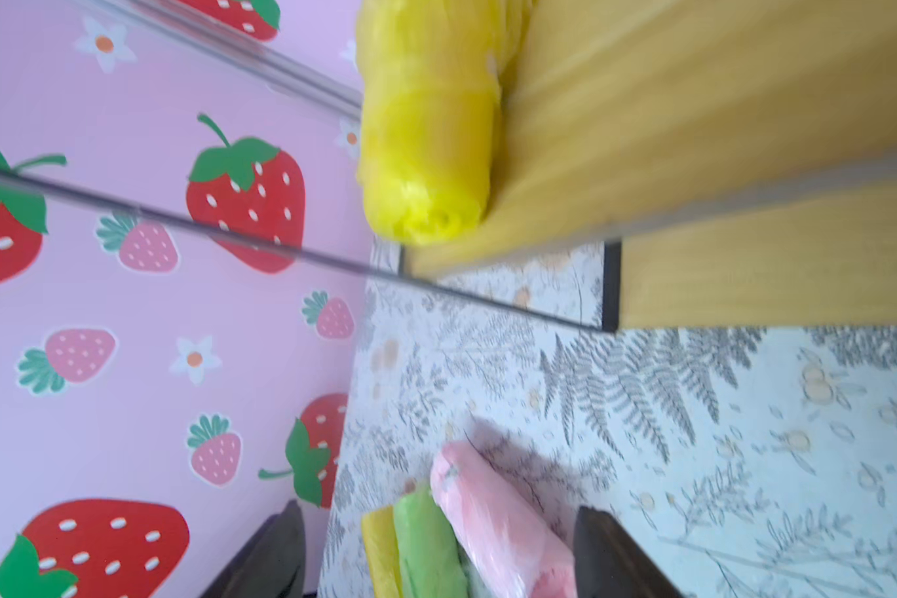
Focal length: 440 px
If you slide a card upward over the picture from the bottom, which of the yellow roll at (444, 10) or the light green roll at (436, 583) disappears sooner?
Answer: The light green roll
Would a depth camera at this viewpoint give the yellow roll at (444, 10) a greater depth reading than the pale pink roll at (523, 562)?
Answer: No
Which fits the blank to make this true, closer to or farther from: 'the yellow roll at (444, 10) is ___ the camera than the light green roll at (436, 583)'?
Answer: Closer to
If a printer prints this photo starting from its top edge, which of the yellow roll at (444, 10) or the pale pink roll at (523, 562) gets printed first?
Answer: The yellow roll
